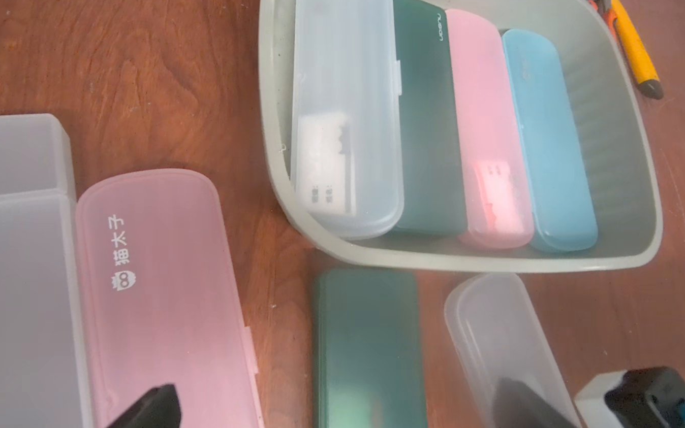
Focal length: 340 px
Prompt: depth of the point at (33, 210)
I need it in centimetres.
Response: It's about 16.9 cm away.

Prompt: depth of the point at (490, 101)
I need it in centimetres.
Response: It's about 31.6 cm away.

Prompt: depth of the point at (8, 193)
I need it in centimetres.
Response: It's about 16.6 cm away.

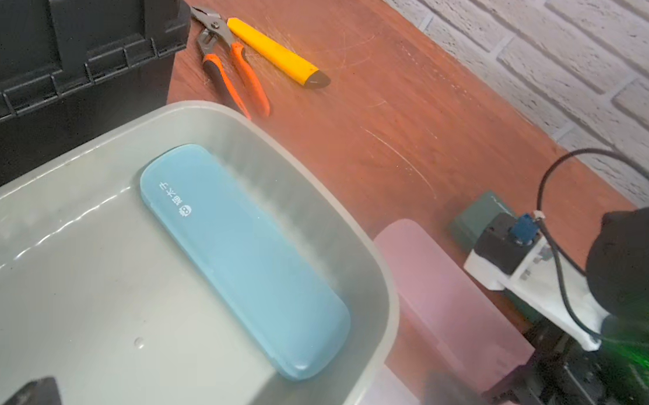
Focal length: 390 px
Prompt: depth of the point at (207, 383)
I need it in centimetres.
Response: It's about 28.9 cm away.

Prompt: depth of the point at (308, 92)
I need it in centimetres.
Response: It's about 49.4 cm away.

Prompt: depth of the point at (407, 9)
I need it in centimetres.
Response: It's about 71.8 cm away.

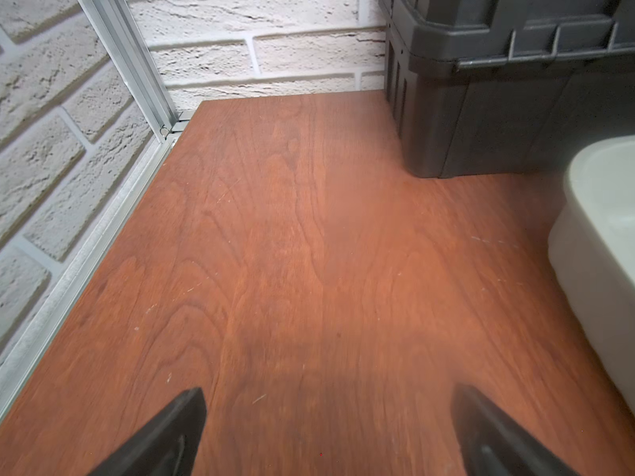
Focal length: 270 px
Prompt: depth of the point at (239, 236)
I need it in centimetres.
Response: It's about 24.0 cm away.

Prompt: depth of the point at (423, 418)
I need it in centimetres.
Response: It's about 13.8 cm away.

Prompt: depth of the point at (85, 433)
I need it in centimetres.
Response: It's about 15.8 cm away.

